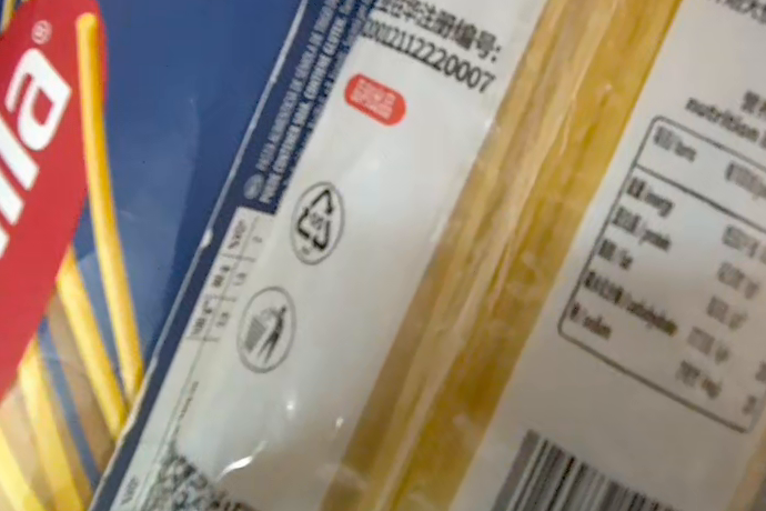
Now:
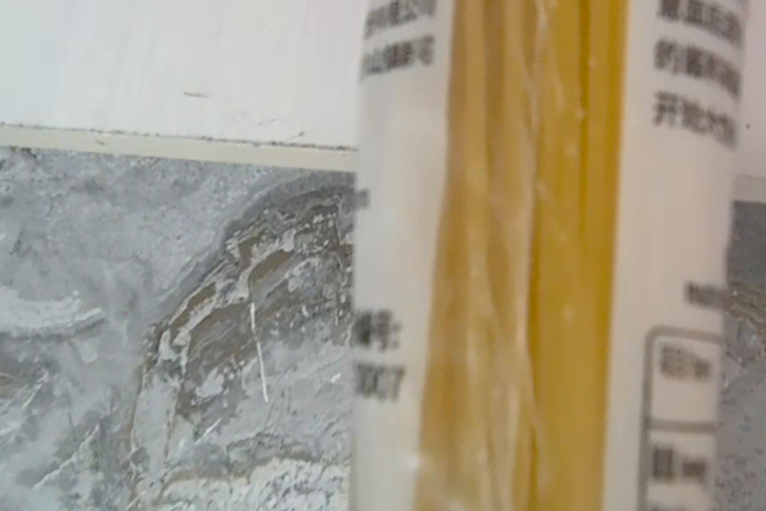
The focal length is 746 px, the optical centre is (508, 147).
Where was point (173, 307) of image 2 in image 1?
out of view
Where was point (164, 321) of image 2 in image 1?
out of view
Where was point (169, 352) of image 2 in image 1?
out of view
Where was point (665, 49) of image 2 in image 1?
moved
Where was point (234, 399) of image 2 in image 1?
out of view
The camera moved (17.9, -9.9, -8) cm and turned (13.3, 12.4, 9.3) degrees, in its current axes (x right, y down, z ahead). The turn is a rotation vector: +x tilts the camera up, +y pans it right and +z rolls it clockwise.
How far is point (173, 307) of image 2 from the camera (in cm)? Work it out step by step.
Match in image 1: out of view, so can't triangulate
Estimated depth ≈ 22.2 cm
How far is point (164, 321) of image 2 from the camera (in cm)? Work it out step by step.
Match in image 1: out of view, so can't triangulate
Estimated depth ≈ 22.1 cm
